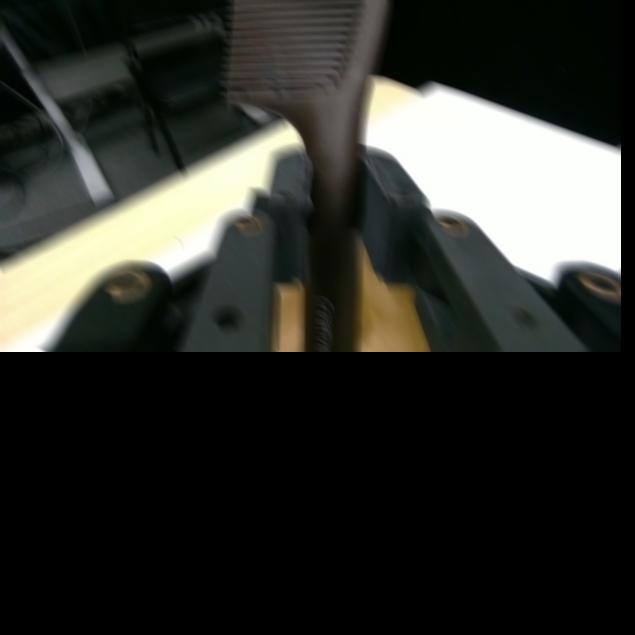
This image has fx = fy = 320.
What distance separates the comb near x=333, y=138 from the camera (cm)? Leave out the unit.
9.8

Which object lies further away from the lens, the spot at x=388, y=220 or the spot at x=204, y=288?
spot at x=388, y=220

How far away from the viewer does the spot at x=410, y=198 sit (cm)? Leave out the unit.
7.9

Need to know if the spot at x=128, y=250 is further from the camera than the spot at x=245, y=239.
yep

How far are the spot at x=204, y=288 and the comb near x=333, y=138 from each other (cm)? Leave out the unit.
5.8

